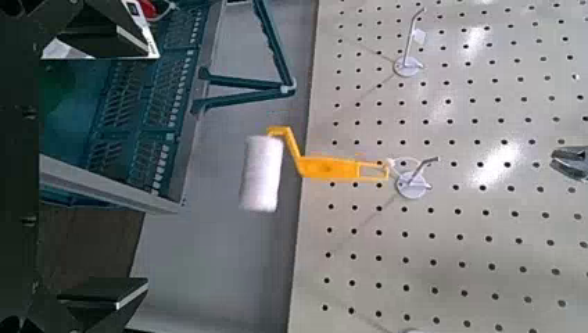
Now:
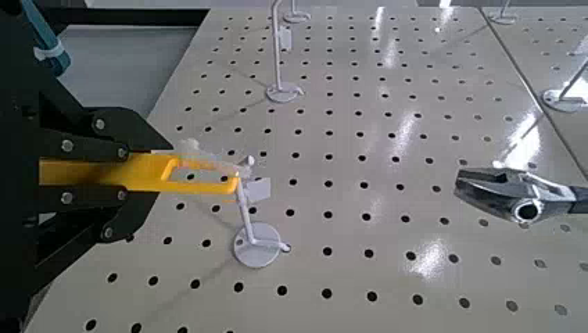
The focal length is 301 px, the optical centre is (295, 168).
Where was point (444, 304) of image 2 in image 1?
[532, 216]
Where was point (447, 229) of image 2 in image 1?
[537, 171]
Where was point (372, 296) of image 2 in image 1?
[485, 212]
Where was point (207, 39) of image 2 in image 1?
[330, 15]
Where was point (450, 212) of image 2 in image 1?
[540, 159]
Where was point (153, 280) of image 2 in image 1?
[354, 207]
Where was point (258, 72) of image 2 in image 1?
[383, 48]
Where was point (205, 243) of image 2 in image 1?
[379, 185]
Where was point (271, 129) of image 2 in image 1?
[404, 101]
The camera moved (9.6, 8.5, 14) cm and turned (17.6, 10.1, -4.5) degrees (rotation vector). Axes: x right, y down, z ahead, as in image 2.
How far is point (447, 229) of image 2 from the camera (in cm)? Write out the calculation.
Same point in image 1: (537, 171)
Lens distortion: small
With the camera's turn undone = (537, 171) rotated by (-17.6, -10.1, 4.5) degrees = (466, 277)
Parallax in y = 277 − 229 = 48 px
Pixels from centre = 277 − 168 = 109 px
Depth = (focal length × move down − pixels from centre × move ahead) / parallax = (301 × 8.5 − 109 × 14) / 48 = (2558.5 − 1526) / 48 = 1032.5 / 48 = 21.5 cm
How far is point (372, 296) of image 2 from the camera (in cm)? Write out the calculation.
Same point in image 1: (485, 212)
Lens distortion: small
With the camera's turn undone = (485, 212) rotated by (-17.6, -10.1, 4.5) degrees = (425, 319)
Parallax in x = 425 − 372 = 53 px
Pixels from centre = 425 − 295 = 130 px
Depth = (focal length × move right − pixels from centre × move ahead) / parallax = (301 × 9.6 − 130 × 14) / 53 = (2889.6 − 1820) / 53 = 1069.6 / 53 = 20.2 cm
